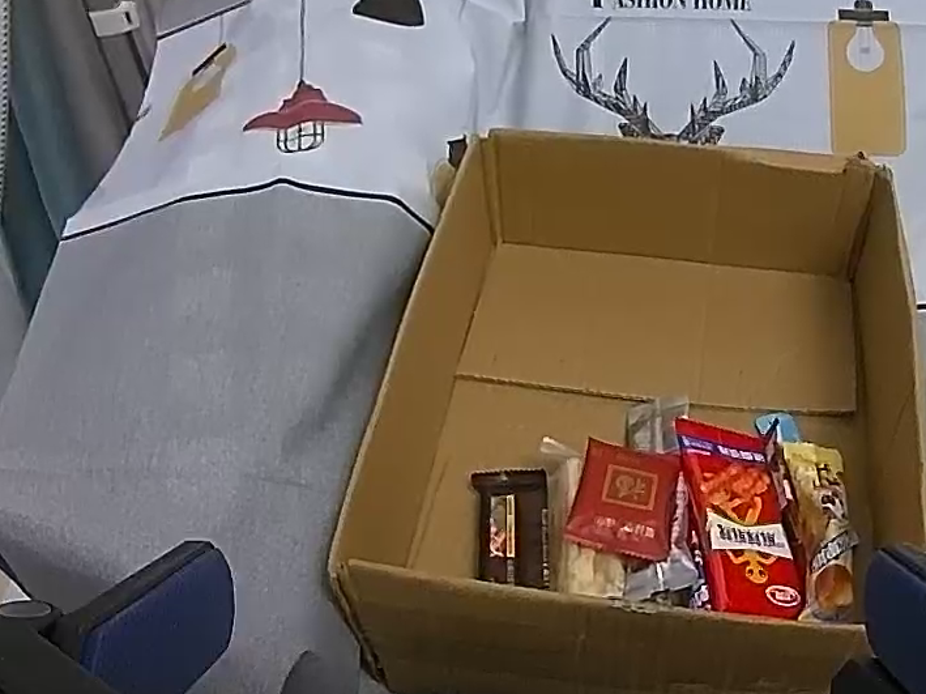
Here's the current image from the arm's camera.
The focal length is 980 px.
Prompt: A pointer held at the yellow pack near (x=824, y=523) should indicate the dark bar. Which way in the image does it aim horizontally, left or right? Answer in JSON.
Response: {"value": "left"}

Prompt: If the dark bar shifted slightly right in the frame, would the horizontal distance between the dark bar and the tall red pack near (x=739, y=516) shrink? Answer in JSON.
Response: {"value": "yes"}

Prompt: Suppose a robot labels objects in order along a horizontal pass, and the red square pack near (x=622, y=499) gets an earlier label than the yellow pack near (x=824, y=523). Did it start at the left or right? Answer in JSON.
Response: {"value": "left"}

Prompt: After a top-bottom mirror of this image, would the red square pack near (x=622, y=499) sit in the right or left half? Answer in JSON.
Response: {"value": "right"}

